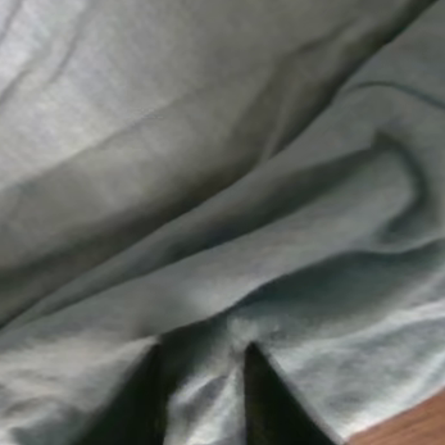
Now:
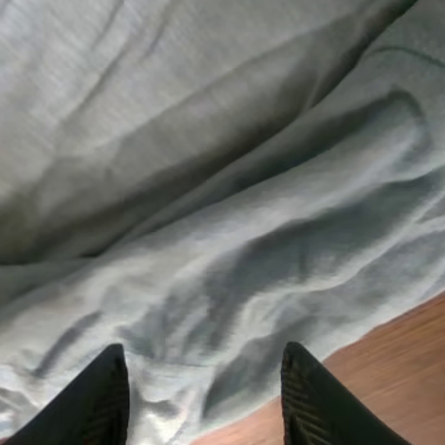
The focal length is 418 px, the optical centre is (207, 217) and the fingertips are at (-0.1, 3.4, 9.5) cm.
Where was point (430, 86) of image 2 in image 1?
[431, 136]
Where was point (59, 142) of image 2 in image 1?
out of view
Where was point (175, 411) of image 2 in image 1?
out of view
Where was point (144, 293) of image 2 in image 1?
[46, 388]
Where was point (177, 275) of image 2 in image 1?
[85, 370]
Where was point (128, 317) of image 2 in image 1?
[27, 418]
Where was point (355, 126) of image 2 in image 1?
[329, 183]
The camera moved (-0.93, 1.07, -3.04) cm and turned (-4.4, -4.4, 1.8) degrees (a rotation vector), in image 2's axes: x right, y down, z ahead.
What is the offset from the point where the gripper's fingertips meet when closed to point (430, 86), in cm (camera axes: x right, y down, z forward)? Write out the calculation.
In image 1: (431, 136)
Lens distortion: small
Without the rotation = (431, 136) rotated by (4.4, 4.4, -1.8) degrees = (476, 89)
Parallax in x = 476 - 430 = 46 px
Pixels from centre = 476 - 207 = 269 px
Depth = (focal length * move right - pixels from centre * move ahead) / parallax = (418 * (-0.93) - 269 * (-3.04)) / 46 = (-388.74 - (-817.76)) / 46 = 429.02 / 46 = 9.3 cm
Right of the camera = (x - centre x) * depth / focal length = (430 - 207) * 9.3 / 418 = 5.0 cm
Down from the camera = (y - centre y) * depth / focal length = (86 - 217) * 9.3 / 418 = -2.9 cm
Offset = (right, down, depth) - fingertips = (5.0, -2.9, 9.3) - (-0.1, 3.4, 9.5) = (5.1, -6.3, -0.2) cm
Between the fingers? no
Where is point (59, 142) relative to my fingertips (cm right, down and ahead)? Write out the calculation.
In image 1: out of view, so can't triangulate
Estimated depth ≈ 13.0 cm
Right of the camera = (x - centre x) * depth / focal length = (59 - 207) * 13.0 / 418 = -4.6 cm
Down from the camera = (y - centre y) * depth / focal length = (142 - 217) * 13.0 / 418 = -2.3 cm
Offset = (right, down, depth) - fingertips = (-4.6, -2.3, 13.0) - (-0.1, 3.4, 9.5) = (-4.5, -5.7, 3.5) cm
Between the fingers? no
